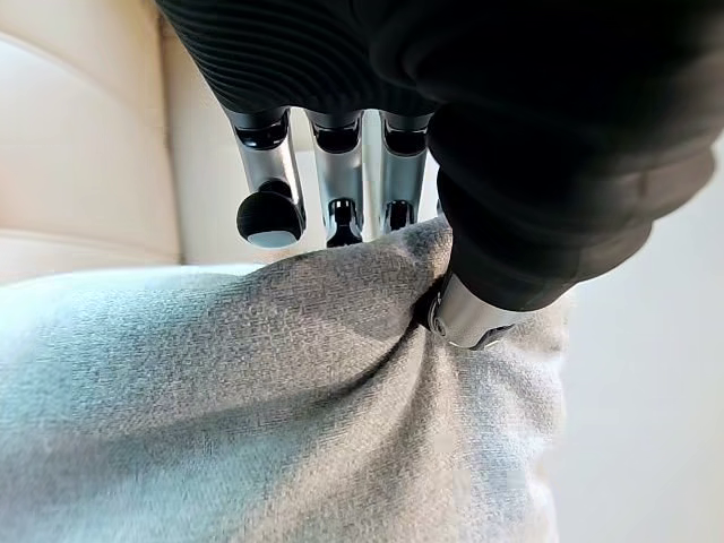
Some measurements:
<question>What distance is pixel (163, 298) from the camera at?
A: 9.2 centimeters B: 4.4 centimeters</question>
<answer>A</answer>
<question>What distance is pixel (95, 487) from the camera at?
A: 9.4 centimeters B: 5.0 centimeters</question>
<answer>A</answer>
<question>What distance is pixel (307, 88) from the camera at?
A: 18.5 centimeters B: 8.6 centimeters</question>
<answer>B</answer>
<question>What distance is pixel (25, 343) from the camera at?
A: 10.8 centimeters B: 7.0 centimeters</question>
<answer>A</answer>
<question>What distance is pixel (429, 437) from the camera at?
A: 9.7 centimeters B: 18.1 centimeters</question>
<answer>A</answer>
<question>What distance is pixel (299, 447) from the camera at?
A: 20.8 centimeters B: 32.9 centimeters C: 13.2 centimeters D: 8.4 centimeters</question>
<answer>D</answer>
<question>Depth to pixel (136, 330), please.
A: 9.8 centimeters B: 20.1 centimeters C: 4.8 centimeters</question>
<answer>A</answer>
